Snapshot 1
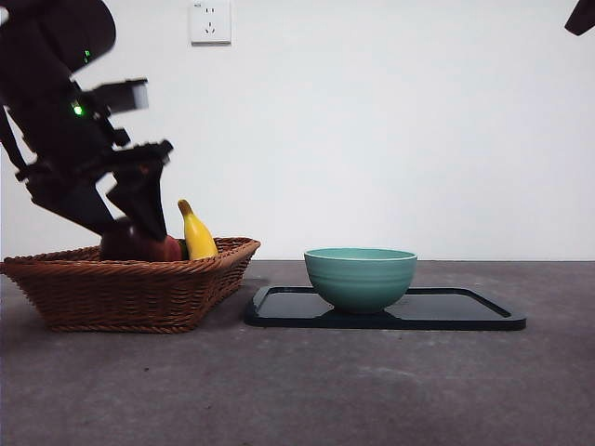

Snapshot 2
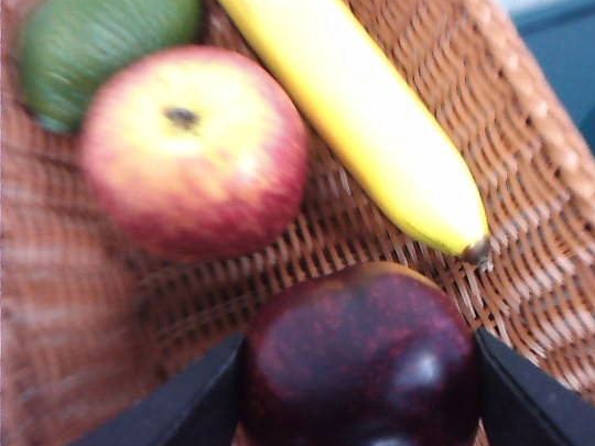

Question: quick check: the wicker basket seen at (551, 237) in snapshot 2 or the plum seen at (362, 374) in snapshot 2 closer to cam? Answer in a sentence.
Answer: The nearer to the camera, of the wicker basket seen at (551, 237) in snapshot 2 and the plum seen at (362, 374) in snapshot 2, is the plum.

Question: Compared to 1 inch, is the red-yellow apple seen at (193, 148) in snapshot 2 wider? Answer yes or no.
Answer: Yes.

